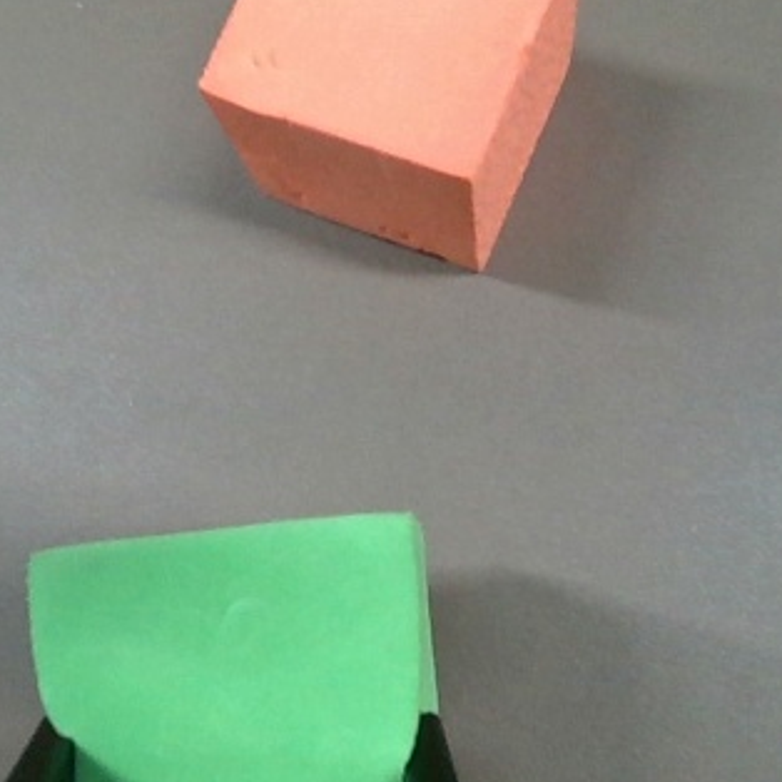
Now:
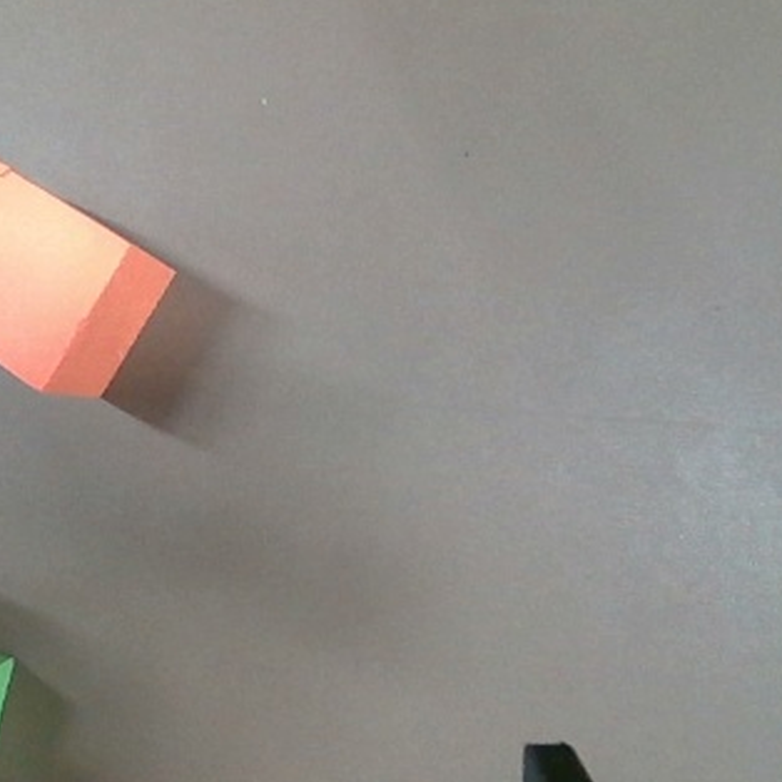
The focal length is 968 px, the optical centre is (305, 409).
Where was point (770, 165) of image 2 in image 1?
out of view
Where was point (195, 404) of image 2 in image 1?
[646, 254]
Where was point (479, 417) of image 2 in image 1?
out of view
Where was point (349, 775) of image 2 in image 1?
out of view
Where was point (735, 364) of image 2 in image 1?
out of view
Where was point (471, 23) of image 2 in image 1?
out of view
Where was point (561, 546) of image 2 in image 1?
out of view
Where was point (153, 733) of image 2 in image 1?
out of view
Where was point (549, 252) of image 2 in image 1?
out of view
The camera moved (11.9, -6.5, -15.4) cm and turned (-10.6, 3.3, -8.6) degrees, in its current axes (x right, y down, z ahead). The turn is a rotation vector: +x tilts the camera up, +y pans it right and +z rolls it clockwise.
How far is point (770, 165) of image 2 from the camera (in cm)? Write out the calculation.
In image 1: out of view, so can't triangulate
Depth by eye ≈ 34.7 cm
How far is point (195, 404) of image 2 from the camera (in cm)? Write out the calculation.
In image 1: (646, 254)
Lens distortion: small
Without the rotation = (646, 254) rotated by (10.6, -3.3, 8.6) degrees = (631, 119)
Shift in x = 631 − 195 = 436 px
Pixels from centre = 631 − 305 = 326 px
Depth = (focal length × move right − pixels from centre × move ahead) / shift = (968 × 11.9 − 326 × (-15.4)) / 436 = (11519.2 − (-5020.4)) / 436 = 16539.6 / 436 = 37.9 cm
